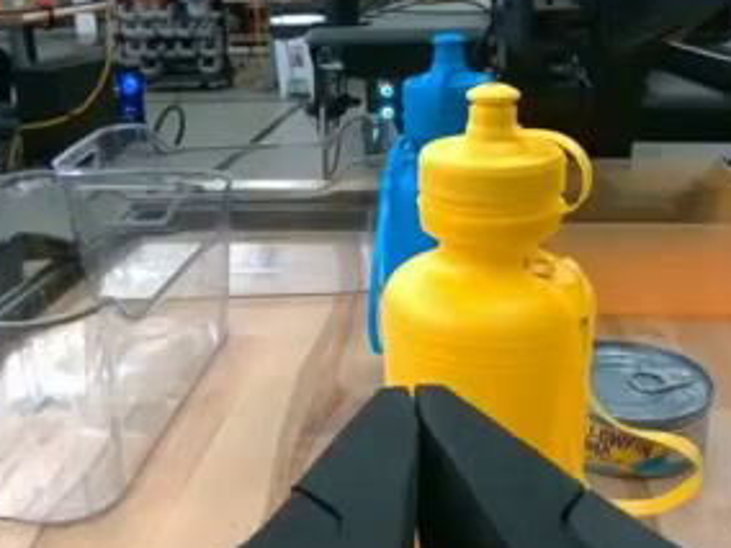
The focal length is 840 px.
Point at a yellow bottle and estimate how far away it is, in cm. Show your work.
Location: (487, 302)
Edge pixels: (394, 270), (591, 285)
Size in pixels = sqrt((591 - 394)**2 + (285 - 270)**2) = 198 px
Real size ~ 6.5 cm
Distance from the camera = focal length * real size / size in pixels = 840 * 6.5 / 198 = 27.6 cm
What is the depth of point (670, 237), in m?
0.546
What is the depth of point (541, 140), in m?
0.265
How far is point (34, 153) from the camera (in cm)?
442.0
